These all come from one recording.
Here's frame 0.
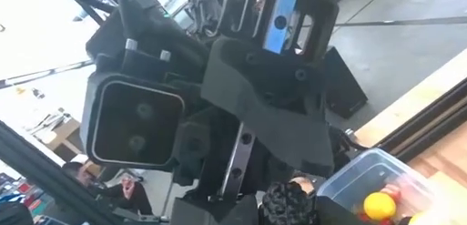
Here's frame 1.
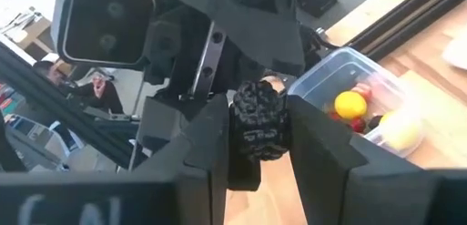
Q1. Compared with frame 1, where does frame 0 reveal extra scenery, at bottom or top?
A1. top

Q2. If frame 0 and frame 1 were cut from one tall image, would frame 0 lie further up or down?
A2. up

